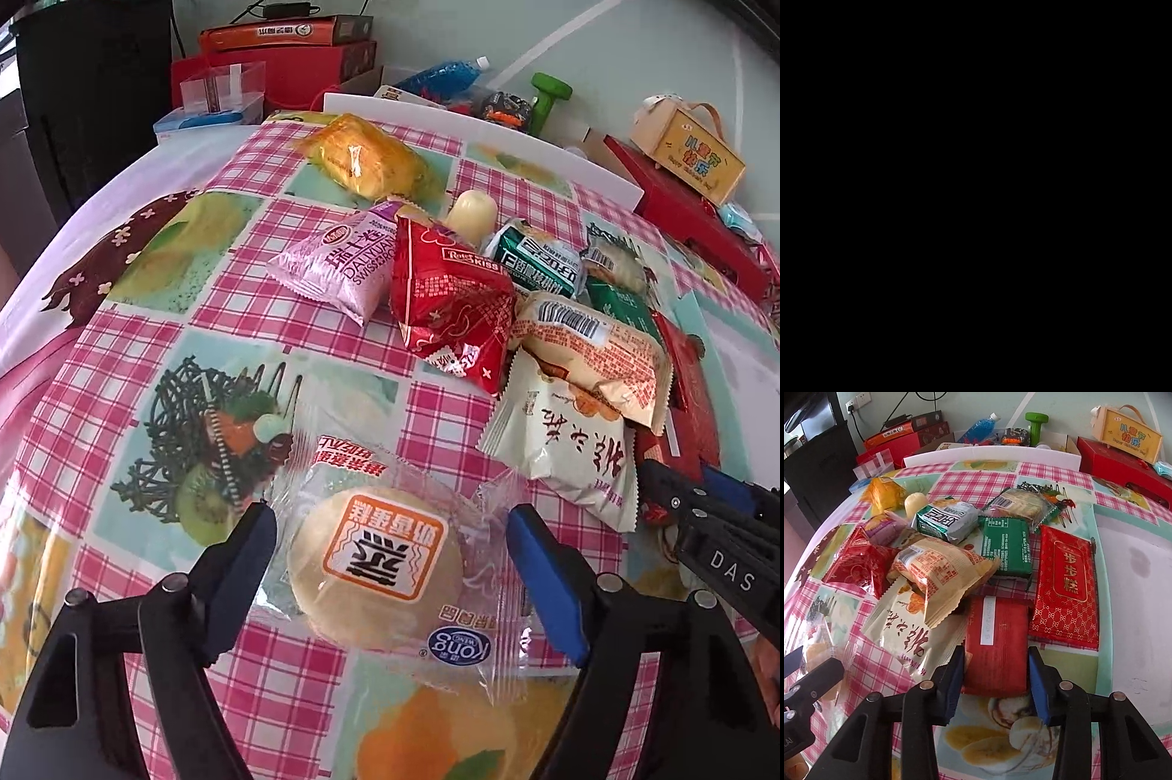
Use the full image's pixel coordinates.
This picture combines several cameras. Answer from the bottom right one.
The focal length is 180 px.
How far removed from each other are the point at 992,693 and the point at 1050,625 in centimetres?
6.1

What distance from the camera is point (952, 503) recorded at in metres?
0.197

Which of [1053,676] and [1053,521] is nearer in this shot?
[1053,676]

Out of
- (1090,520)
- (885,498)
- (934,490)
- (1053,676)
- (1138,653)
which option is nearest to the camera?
(1053,676)

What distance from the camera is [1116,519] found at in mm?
168

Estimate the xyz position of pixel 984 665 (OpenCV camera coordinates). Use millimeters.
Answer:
(4, 48, 104)

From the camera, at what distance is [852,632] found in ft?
0.511

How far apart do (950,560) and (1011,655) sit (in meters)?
0.071

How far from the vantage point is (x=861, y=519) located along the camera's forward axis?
0.267 m

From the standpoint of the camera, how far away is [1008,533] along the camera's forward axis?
0.159m

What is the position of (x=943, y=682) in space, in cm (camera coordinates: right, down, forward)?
(-1.7, 4.5, 7.8)

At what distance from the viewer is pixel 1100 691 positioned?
8.8 centimetres

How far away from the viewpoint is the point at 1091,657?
114mm

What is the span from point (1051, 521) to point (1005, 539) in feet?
0.284

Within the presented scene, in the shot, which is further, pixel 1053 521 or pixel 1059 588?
pixel 1053 521

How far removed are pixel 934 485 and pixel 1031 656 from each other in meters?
0.291

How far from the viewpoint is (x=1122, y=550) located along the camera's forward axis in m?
0.161
